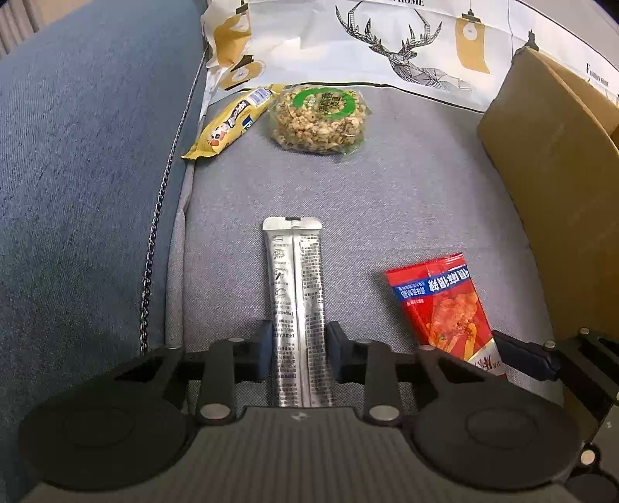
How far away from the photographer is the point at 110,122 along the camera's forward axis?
10.9 cm

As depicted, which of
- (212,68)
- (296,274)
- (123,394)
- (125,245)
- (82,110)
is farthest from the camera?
(212,68)

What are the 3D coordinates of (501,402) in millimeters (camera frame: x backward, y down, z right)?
(-52, 36, 50)

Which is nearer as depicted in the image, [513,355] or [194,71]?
[513,355]

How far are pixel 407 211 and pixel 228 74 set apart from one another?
0.930 feet

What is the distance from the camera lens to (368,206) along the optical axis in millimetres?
212

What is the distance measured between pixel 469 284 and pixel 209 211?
192mm

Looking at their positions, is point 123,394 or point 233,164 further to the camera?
point 233,164

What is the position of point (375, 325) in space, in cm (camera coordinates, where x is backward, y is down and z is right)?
(-17.2, 4.1, 4.6)

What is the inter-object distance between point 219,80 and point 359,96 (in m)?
0.19

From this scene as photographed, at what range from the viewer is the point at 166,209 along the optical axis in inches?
7.25

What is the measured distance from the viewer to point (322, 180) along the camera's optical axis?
8.74 inches

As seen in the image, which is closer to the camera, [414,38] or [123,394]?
[123,394]

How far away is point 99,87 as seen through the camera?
100 mm

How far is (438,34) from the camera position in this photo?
33.0 centimetres

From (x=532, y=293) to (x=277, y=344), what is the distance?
0.21m

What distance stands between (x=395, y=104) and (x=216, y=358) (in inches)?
11.73

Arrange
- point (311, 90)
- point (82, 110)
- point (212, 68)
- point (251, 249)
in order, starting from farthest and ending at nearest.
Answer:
point (212, 68), point (311, 90), point (251, 249), point (82, 110)

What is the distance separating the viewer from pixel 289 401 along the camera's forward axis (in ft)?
0.44

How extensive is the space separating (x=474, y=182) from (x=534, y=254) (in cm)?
8.8

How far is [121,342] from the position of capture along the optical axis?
110 mm

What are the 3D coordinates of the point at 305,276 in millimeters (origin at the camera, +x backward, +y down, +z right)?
(-170, 10, 2)

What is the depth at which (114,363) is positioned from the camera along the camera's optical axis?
10.1cm
